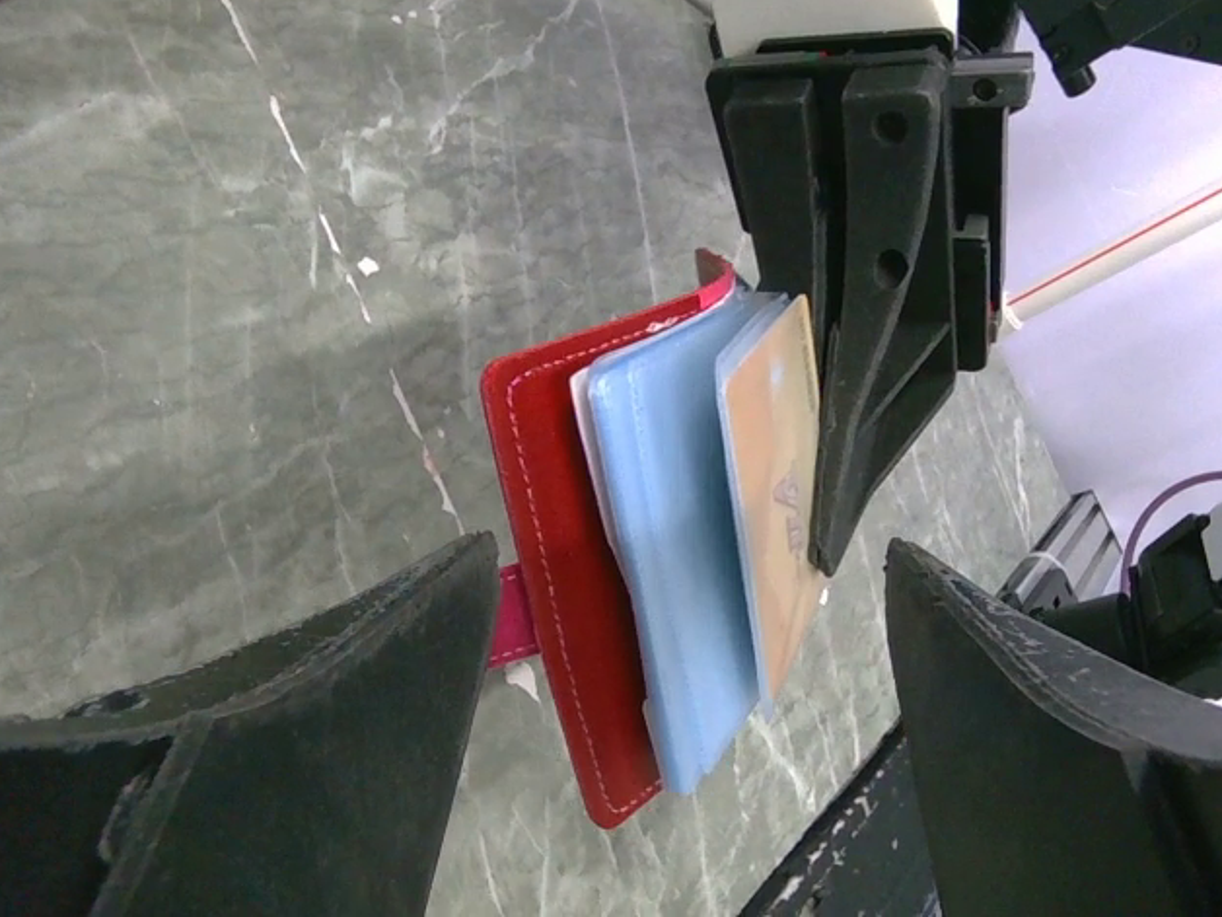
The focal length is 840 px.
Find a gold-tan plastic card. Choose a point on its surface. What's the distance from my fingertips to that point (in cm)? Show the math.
Where the fingertips would meet: pixel (689, 554), depth ≈ 14.9 cm
Gold-tan plastic card: pixel (771, 489), depth ≈ 18.9 cm
Ahead = object depth - fingertip depth = 18.9 - 14.9 = 4.0 cm
Right of the fingertips ≈ 1.7 cm
Down from the fingertips ≈ -1.0 cm
Total distance = √(ahead² + right² + down²) = √(4.0² + 1.7² + (-1.0)²) = 4.5 cm
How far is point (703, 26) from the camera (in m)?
0.54
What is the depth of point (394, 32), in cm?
32.5
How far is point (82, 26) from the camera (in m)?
0.23
